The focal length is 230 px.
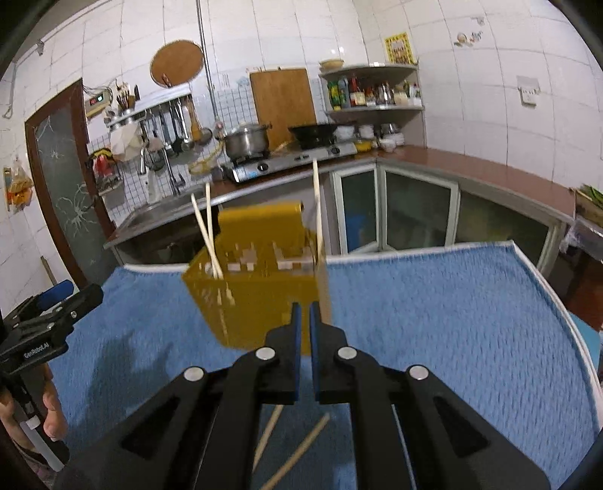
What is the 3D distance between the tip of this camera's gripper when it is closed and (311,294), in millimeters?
82

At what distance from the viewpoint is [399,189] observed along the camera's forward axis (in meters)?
1.20

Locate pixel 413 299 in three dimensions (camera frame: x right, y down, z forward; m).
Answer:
(0.167, 0.078, 0.314)

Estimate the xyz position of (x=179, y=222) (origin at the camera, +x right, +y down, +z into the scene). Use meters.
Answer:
(-0.603, -0.121, 1.021)

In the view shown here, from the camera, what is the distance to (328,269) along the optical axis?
0.41 m

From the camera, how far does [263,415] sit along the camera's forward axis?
7.91 inches

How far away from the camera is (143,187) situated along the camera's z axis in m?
1.25

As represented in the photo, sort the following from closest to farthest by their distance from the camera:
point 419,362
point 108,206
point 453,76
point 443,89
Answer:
point 419,362, point 453,76, point 443,89, point 108,206

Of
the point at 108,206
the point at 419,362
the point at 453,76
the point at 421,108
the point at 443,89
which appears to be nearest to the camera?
the point at 419,362

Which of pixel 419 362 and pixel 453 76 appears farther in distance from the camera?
pixel 453 76

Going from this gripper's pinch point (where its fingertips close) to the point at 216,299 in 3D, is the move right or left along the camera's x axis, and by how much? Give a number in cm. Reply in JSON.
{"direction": "left", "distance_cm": 9.4}

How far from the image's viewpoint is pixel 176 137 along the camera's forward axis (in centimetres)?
113.1

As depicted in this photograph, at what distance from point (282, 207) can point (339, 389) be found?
216mm

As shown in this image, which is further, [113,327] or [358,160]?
[358,160]

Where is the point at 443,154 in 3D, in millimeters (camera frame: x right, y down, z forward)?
(881, -582, 1175)

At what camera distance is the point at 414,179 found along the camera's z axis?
105.4 cm

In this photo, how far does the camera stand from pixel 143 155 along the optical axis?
3.125ft

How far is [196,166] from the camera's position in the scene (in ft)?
4.30

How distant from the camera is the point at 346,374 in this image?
7.2 centimetres

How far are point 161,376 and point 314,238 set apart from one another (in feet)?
0.95

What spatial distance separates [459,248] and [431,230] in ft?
2.65

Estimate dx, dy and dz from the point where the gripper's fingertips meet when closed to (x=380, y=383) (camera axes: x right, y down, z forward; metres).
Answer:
(0.024, 0.007, -0.067)

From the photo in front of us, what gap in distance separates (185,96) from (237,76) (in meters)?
0.39

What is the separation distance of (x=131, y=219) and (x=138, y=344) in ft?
3.59

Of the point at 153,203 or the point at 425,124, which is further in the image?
the point at 425,124

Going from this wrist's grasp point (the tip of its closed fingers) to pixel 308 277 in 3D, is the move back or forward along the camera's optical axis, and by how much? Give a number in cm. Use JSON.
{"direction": "forward", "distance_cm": 7.2}

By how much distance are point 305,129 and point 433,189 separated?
77.6 cm
